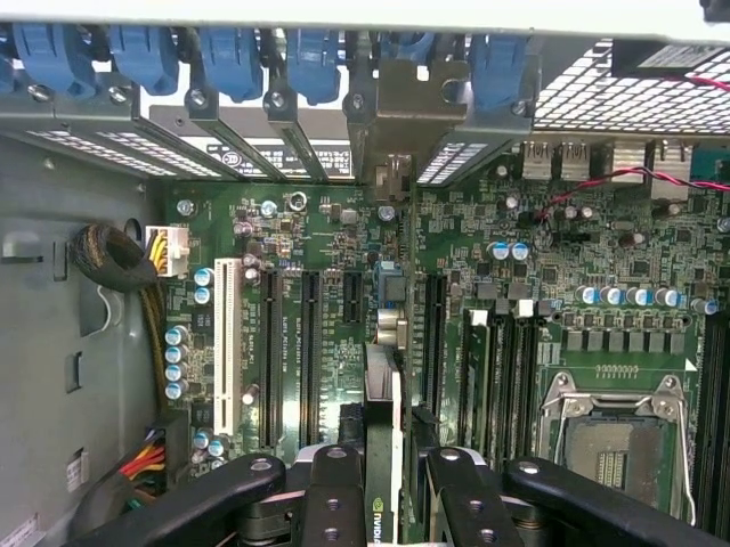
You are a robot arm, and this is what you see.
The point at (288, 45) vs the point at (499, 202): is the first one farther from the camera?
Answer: No
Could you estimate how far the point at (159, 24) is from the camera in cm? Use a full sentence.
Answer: From the viewpoint of this photo, the point at (159, 24) is 7.4 cm away.
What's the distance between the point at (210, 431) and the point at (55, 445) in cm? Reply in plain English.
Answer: Straight-line distance, the point at (210, 431) to the point at (55, 445): 7.7 cm.
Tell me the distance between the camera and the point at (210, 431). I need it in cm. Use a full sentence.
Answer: The camera is separated from the point at (210, 431) by 22.7 cm.
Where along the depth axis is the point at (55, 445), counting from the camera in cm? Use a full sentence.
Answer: Seen from the camera, the point at (55, 445) lies at a depth of 16.0 cm.
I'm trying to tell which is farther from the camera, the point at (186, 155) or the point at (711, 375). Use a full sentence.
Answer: Of the point at (186, 155) and the point at (711, 375), the one farther from the camera is the point at (711, 375).
